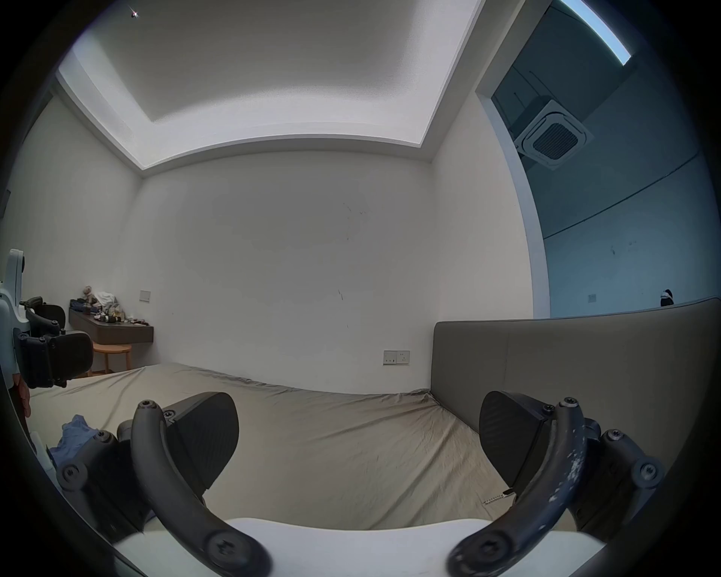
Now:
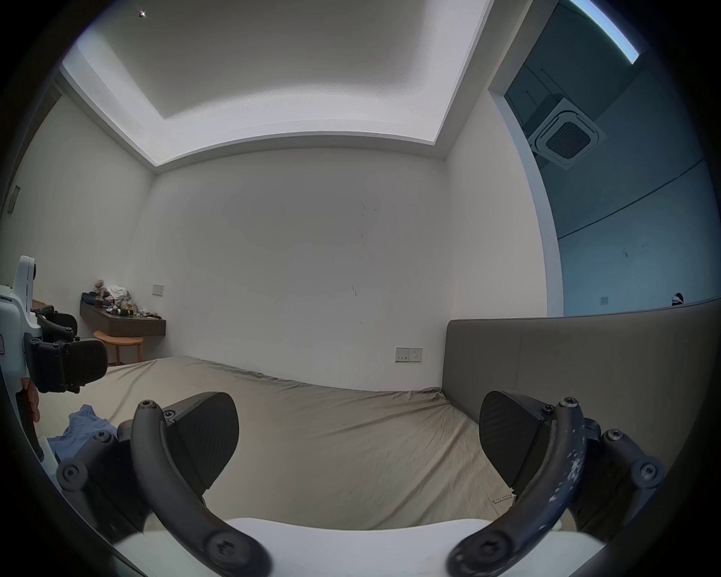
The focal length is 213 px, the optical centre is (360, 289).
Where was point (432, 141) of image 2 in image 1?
[418, 143]
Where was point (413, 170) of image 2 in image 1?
[399, 173]
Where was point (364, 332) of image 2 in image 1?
[351, 336]
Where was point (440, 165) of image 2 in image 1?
[426, 168]
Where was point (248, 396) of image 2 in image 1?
[237, 402]
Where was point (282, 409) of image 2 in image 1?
[271, 415]
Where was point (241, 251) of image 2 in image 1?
[227, 256]
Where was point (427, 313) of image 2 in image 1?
[414, 315]
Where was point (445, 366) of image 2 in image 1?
[433, 368]
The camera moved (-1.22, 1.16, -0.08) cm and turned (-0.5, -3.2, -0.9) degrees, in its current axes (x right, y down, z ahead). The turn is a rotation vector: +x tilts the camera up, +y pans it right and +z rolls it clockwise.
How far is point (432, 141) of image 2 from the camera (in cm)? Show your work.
Same point in image 1: (418, 143)
Lens distortion: too large to triangulate
Depth ≈ 143.6 cm
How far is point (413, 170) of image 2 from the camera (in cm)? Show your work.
Same point in image 1: (399, 173)
Lens distortion: too large to triangulate
Depth ≈ 155.1 cm
